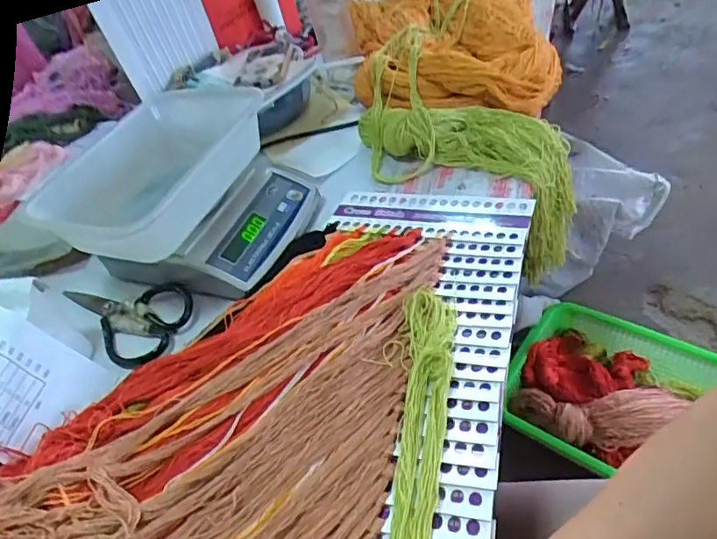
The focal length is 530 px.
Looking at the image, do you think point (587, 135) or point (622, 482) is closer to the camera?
point (622, 482)

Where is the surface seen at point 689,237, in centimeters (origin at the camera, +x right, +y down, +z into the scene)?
(84.7, -8.2, 136.1)

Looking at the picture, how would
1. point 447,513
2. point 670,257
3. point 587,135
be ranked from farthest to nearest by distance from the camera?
1. point 587,135
2. point 670,257
3. point 447,513

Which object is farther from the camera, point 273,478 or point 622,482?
point 273,478

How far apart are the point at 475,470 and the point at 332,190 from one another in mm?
413

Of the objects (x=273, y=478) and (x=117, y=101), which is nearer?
(x=273, y=478)

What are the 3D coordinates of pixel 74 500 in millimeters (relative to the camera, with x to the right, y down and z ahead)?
(-219, 178, 409)

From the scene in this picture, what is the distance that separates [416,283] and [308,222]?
7.12 inches

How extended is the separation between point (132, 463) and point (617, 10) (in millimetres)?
2640

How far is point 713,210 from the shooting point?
1393 mm

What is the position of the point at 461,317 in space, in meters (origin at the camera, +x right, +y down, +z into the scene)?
(0.100, 0.046, 0.515)

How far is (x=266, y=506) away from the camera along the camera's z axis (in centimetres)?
40.6

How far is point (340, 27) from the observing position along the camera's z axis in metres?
1.03

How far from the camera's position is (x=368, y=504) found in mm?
405

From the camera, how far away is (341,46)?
1048 millimetres

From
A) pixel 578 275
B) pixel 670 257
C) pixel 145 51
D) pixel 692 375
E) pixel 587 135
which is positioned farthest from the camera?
pixel 587 135

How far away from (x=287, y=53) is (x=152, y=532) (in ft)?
2.25

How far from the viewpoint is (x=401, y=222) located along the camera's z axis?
2.077 feet

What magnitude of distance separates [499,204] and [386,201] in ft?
0.46

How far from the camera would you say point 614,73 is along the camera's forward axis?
202.9 cm

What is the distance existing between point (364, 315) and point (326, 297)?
4.6 centimetres

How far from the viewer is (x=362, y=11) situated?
1.03 metres

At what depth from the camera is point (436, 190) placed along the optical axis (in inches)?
26.40
